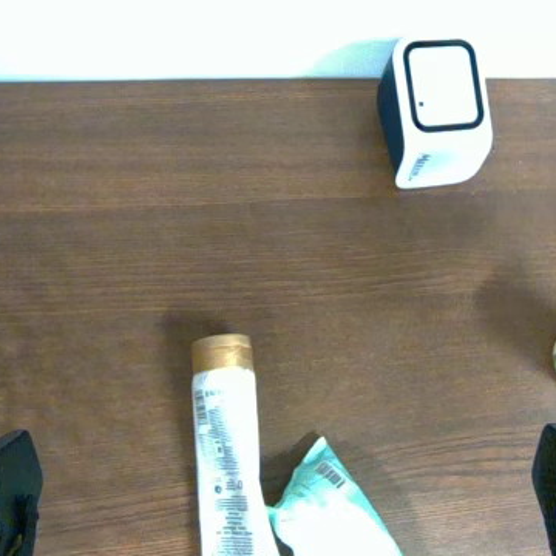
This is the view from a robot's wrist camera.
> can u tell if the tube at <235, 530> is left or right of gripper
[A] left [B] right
A
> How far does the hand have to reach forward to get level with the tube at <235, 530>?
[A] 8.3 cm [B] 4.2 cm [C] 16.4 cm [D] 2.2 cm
C
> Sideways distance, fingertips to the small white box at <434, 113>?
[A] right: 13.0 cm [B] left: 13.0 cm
A
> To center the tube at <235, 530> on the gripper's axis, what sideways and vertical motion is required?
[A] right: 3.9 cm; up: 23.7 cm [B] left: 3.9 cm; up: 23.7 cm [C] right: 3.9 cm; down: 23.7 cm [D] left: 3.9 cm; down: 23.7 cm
D
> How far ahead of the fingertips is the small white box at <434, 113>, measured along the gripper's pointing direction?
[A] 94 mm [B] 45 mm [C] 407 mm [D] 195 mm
C
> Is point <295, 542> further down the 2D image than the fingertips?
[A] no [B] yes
B
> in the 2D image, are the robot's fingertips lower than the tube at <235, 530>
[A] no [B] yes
A
